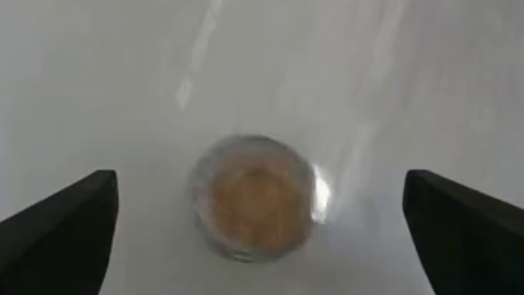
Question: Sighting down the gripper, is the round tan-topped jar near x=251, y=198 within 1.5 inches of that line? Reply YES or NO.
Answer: YES

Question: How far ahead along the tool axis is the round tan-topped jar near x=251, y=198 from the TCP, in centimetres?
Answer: 2.8 centimetres

